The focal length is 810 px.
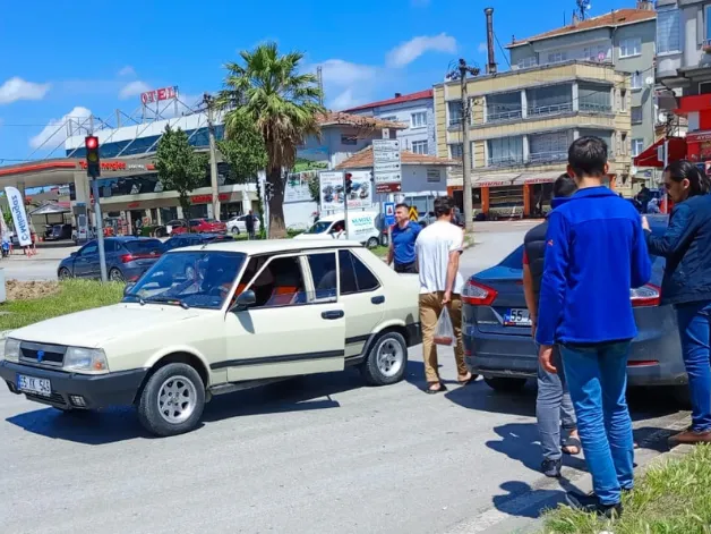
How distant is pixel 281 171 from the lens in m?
34.9

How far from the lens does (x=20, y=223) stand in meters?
47.8

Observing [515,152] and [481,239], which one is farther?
[515,152]

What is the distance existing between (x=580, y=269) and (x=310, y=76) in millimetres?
31743

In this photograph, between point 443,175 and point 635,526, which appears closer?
point 635,526

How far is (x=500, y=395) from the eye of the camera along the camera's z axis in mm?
7842

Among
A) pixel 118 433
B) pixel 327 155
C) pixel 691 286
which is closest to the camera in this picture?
pixel 691 286

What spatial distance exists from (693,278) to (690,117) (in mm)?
32499

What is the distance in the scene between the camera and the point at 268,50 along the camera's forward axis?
33.4 meters

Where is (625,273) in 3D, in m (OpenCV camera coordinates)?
(1.33, 0.03, 4.03)

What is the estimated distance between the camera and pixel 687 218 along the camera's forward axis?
541 cm

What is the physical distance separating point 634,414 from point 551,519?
2.93 metres

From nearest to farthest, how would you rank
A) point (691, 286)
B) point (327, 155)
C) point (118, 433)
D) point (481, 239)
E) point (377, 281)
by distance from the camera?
point (691, 286)
point (118, 433)
point (377, 281)
point (481, 239)
point (327, 155)

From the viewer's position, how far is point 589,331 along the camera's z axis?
3.96 m

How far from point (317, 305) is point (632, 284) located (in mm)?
3807

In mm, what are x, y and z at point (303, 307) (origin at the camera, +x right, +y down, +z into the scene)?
(-480, 379, 7494)

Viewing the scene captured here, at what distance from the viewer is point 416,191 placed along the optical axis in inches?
2230

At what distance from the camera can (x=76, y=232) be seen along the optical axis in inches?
2444

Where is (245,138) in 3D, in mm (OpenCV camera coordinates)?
(-5458, -6322, 39714)

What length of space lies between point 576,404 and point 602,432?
0.18 metres

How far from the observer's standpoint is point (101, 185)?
7353 cm

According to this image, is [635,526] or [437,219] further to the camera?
[437,219]

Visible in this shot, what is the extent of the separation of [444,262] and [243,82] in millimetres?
27680
